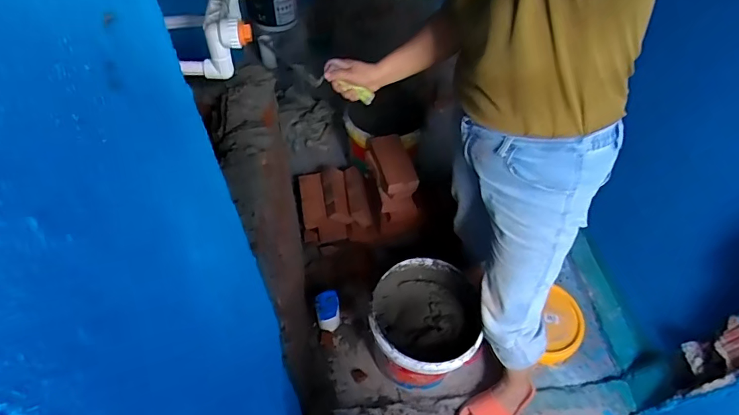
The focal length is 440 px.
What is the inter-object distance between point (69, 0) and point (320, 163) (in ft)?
5.572

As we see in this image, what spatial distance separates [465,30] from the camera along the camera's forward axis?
0.691 meters

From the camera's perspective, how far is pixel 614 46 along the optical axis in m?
0.594

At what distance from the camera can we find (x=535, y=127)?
27.88 inches

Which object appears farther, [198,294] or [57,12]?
[198,294]

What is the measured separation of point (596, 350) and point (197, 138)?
155.0cm

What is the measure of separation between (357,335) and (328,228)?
1.303 feet

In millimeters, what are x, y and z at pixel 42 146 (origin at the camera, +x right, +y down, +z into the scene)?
(-137, -25, 182)

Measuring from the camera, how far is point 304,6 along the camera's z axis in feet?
7.687

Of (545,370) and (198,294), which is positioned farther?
(545,370)

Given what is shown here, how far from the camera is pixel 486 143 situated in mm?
782

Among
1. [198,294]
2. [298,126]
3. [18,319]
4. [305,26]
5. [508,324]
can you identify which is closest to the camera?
[18,319]

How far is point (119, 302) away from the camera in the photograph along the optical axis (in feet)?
0.784

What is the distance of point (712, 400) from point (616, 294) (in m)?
0.426

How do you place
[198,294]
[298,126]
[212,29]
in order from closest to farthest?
[198,294], [212,29], [298,126]

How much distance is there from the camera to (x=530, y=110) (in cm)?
69.2

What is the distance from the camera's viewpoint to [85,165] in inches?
8.41

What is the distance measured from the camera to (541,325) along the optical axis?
1044mm

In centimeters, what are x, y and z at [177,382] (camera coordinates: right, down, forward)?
(-14.1, 12.9, 32.1)

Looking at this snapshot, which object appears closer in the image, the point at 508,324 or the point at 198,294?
the point at 198,294

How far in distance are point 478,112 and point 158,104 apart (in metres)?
0.566

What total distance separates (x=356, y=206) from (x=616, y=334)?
0.978 m

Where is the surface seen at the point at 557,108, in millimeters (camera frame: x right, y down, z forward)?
(288, -152, 670)
